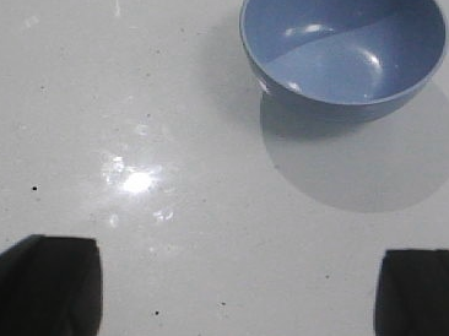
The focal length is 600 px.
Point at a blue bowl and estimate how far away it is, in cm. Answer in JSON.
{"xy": [342, 34], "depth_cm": 45.3}
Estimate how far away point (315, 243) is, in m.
0.367
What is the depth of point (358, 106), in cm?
35.5
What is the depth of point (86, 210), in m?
0.379
